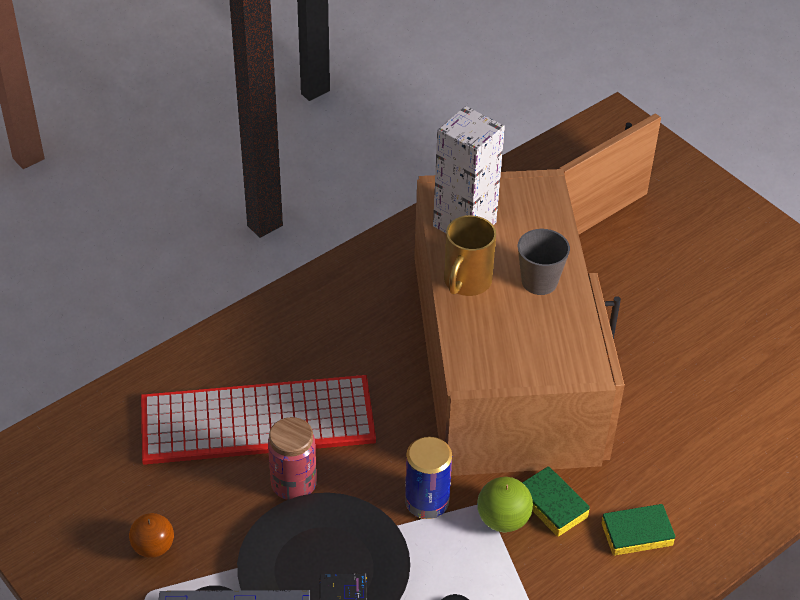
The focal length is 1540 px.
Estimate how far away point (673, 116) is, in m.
3.95
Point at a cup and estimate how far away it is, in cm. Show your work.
Position in the image: (542, 260)
Endpoints: (544, 229), (544, 294)
Size in the image = 294 - 229 = 65 px
Real size ≈ 9.9 cm
Distance = focal length * real size / size in the image = 1540 * 9.9 / 65 = 234.6 cm
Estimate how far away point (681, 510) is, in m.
2.30
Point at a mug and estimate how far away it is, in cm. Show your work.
Position in the image: (469, 255)
Endpoints: (467, 295), (472, 215)
Size in the image = sqrt((472 - 467)^2 + (295 - 215)^2) = 80 px
Real size ≈ 12.1 cm
Distance = focal length * real size / size in the image = 1540 * 12.1 / 80 = 232.9 cm
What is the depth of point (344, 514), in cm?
227.3
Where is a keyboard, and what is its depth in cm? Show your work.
Position in the image: (252, 418)
Endpoints: (142, 429), (371, 408)
Size in the image = sqrt((371 - 142)^2 + (429 - 408)^2) = 230 px
Real size ≈ 35.6 cm
Distance = focal length * real size / size in the image = 1540 * 35.6 / 230 = 238.4 cm
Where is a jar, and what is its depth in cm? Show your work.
Position in the image: (292, 458)
Endpoints: (269, 459), (315, 456)
Size in the image = sqrt((315 - 269)^2 + (459 - 456)^2) = 46 px
Real size ≈ 6.7 cm
Distance = focal length * real size / size in the image = 1540 * 6.7 / 46 = 224.3 cm
